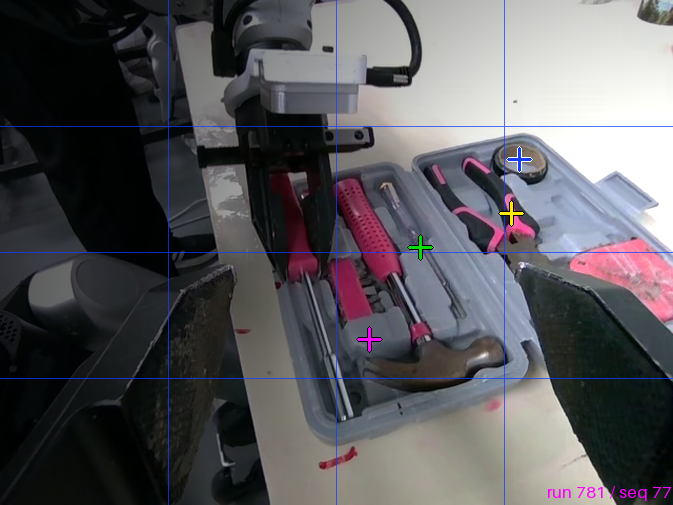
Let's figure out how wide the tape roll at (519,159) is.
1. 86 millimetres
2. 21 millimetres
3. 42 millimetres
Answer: 3. 42 millimetres
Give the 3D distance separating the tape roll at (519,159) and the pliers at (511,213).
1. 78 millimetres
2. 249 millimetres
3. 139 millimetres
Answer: 1. 78 millimetres
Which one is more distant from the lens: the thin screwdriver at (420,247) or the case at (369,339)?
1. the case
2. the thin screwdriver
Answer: 2. the thin screwdriver
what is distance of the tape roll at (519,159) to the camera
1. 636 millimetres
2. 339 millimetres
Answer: 2. 339 millimetres
